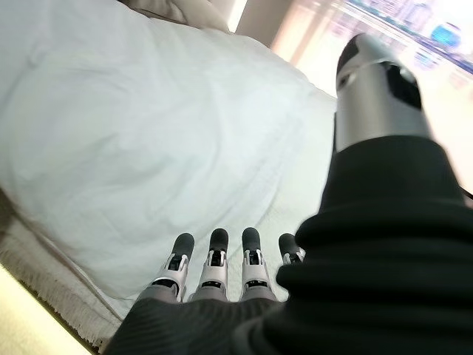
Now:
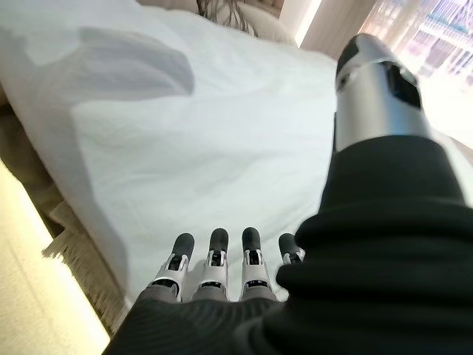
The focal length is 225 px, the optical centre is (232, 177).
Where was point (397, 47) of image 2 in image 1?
[325, 30]
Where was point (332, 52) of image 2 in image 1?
[269, 33]
